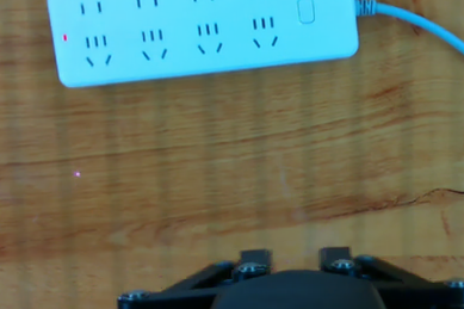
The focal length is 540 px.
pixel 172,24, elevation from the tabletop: 29 mm
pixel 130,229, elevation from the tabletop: 0 mm
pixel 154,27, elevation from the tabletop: 29 mm
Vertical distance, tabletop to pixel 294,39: 27 mm
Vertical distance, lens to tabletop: 435 mm
